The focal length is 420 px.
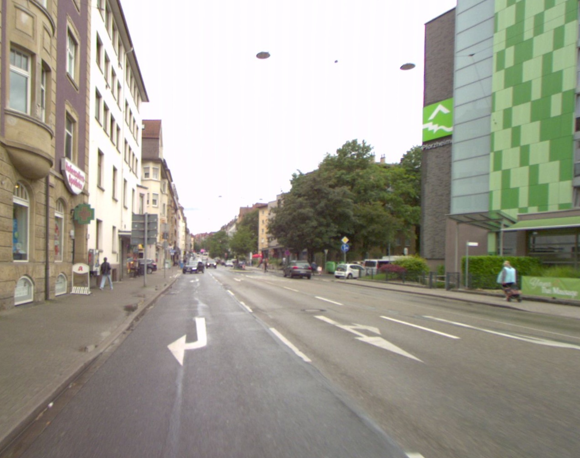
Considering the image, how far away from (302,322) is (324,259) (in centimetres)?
4587

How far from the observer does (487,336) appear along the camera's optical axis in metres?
9.61

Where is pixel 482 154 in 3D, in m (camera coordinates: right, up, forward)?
(12.32, 4.85, 32.89)

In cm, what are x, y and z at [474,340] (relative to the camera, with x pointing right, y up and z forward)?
(344, -224, 911)

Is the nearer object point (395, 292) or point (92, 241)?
point (92, 241)

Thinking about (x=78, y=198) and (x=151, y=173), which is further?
(x=151, y=173)

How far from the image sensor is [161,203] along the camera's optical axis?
49.7 metres

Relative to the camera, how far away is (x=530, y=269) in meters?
26.1

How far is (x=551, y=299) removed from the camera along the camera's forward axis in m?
20.0

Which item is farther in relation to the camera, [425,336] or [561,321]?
[561,321]

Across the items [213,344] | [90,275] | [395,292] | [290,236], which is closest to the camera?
[213,344]

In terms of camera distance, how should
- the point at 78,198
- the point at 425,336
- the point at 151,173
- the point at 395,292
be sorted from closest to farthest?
1. the point at 425,336
2. the point at 78,198
3. the point at 395,292
4. the point at 151,173

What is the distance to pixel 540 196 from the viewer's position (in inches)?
1172

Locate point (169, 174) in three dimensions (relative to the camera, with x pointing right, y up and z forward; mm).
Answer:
(-21102, 9306, 69652)

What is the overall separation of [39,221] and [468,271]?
73.5ft

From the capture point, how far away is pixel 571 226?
24384mm

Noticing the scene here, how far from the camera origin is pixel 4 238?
9.50 meters

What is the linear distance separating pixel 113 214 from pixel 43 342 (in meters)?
17.4

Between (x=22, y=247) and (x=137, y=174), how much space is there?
23.2 m

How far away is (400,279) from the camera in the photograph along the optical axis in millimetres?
35341

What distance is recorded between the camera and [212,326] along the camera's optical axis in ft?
32.7

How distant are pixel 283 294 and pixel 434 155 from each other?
2318 centimetres

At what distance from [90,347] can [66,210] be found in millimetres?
9556
